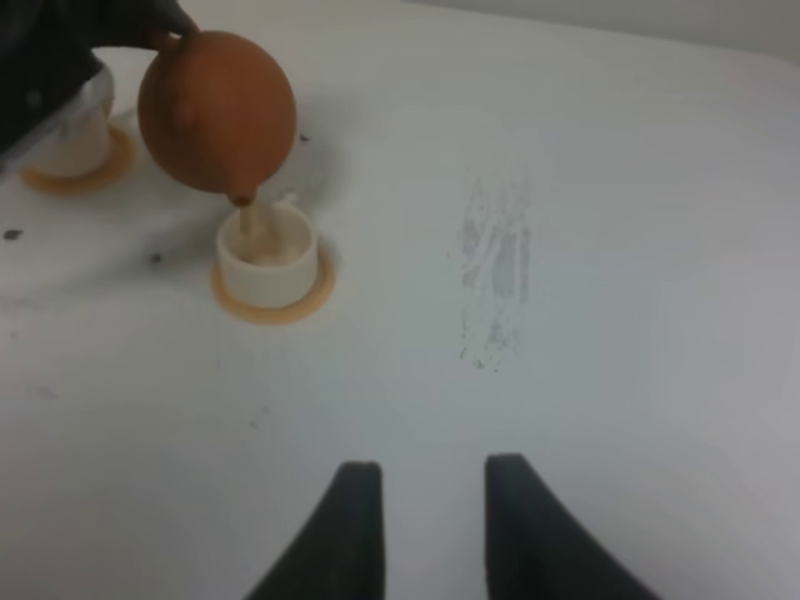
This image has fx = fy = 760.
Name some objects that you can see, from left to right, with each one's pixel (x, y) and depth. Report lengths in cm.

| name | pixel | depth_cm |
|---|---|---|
| white cup | [84, 146] | 49.3 |
| round wooden coaster | [121, 158] | 52.7 |
| white cup | [286, 279] | 43.4 |
| round wooden coaster | [320, 293] | 46.4 |

